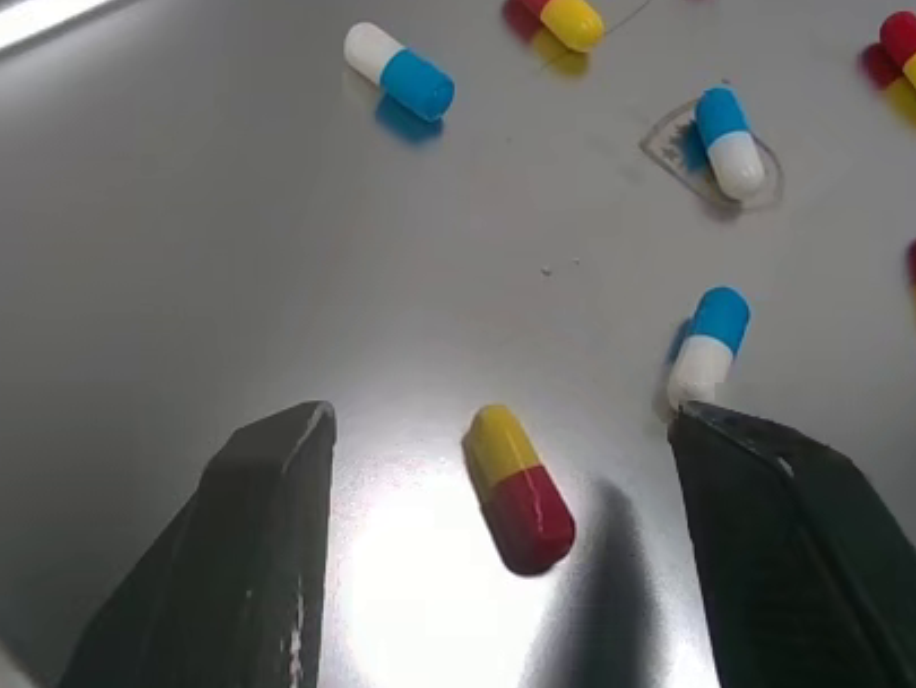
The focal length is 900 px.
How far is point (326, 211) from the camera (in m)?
0.13
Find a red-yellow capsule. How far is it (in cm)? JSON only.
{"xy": [516, 485], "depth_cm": 11.0}
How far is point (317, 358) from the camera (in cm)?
11.8
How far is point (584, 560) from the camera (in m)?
0.11
